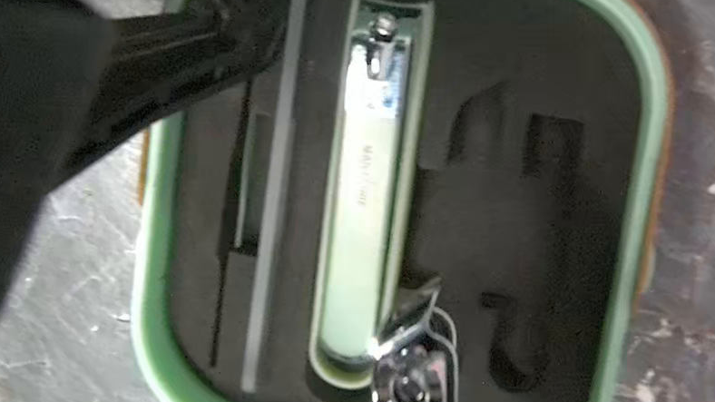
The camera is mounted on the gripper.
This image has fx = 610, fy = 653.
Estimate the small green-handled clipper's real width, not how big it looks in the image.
0.019m
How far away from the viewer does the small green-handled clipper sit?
0.143m
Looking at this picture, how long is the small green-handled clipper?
0.088m
